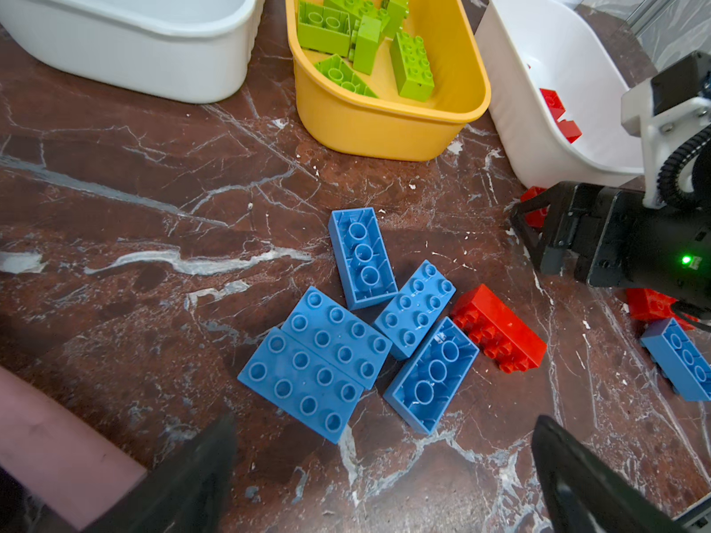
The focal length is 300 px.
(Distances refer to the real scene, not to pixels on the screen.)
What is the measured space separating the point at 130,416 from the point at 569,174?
0.364 m

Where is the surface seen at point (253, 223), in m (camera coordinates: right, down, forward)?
(-0.071, -0.029, 0.220)

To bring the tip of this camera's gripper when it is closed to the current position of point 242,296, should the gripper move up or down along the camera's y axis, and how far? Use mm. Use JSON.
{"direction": "up", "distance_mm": 32}

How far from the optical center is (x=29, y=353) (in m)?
0.167

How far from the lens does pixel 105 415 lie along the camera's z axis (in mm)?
165

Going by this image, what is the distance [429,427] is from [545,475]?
100 mm

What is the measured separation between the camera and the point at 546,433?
8.2 centimetres

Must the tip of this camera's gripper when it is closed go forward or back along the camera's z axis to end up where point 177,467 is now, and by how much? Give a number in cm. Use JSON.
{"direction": "back", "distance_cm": 1.7}

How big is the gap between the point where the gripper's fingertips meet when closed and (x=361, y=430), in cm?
10.4

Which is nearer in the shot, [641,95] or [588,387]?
[641,95]

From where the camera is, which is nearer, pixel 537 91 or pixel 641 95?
pixel 641 95

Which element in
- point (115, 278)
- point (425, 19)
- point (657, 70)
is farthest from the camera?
point (657, 70)

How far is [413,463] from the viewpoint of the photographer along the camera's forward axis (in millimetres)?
188

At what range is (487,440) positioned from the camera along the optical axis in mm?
204

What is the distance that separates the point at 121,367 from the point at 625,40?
89.7 centimetres

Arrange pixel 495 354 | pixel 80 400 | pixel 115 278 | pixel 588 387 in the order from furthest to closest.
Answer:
pixel 588 387 → pixel 495 354 → pixel 115 278 → pixel 80 400

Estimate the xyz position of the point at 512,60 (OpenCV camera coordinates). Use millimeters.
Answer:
(157, -192, 283)

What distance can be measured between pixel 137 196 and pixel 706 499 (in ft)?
1.625

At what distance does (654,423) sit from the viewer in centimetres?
24.2

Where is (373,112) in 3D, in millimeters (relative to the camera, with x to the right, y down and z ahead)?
(13, -101, 209)

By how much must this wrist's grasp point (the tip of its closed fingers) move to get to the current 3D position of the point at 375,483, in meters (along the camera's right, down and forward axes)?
(0.005, 0.071, 0.086)

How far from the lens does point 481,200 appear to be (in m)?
0.285

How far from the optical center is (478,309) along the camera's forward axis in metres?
0.204

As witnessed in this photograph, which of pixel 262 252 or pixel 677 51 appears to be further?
pixel 677 51

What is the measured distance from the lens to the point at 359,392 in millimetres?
177

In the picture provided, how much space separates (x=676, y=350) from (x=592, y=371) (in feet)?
0.317

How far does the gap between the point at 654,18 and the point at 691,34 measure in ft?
0.283
